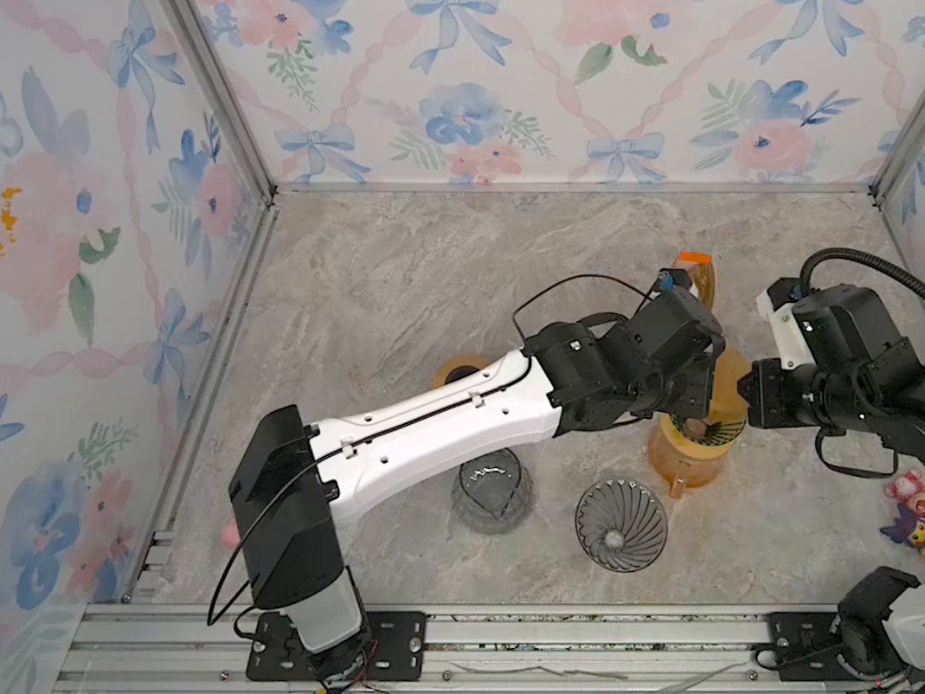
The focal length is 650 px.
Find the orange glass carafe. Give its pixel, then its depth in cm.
(682, 463), 83.4 cm
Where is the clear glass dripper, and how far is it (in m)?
(624, 527), 0.823 m
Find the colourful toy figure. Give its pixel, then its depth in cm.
(913, 526), 82.3 cm
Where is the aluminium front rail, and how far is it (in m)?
(466, 673), 0.743 m
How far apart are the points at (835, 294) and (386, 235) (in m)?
0.82
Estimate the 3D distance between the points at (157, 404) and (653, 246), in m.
0.82
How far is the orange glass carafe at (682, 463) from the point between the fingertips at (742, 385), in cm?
16.4
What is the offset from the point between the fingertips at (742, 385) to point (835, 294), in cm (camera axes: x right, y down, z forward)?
2.6, -11.4, -17.2
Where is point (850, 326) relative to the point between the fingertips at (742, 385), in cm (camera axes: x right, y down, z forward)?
2.0, -9.0, -21.0
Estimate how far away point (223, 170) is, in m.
1.15
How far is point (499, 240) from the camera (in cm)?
116.9
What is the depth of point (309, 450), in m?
0.44
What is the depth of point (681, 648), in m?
0.77
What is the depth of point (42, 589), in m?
0.71
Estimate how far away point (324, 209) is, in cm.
122.4
